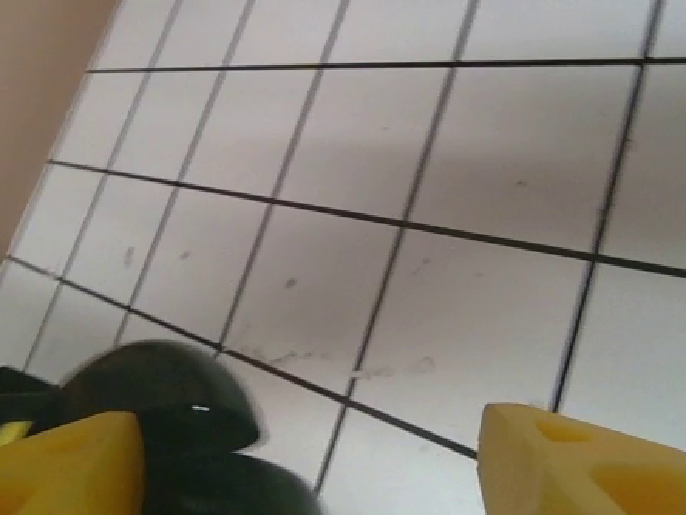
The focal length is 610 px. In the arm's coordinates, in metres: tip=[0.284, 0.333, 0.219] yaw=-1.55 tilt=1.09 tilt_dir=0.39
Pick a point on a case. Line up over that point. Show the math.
Case: pixel (220, 512)
Spot straight below the gripper: (607, 507)
Offset right in the image ≈ -0.012 m
Offset up in the image ≈ -0.010 m
Image right, in the arm's axes = (cos(yaw), sin(yaw)) = (cos(-1.55), sin(-1.55)) = (0.021, -1.000)
Image up, in the arm's axes = (-sin(yaw), cos(yaw)) = (1.000, 0.021)
Move = offset right × image right + offset up × image up = -0.012 × (0.021, -1.000) + (-0.010) × (1.000, 0.021) = (-0.010, 0.012) m
Goal = tip + move = (0.284, 0.333) + (-0.010, 0.012) = (0.274, 0.345) m
Distance to move = √((-0.010)² + 0.012²) = 0.016 m
Lined up already (within 0.02 m)? 0.016 < 0.02, so yes
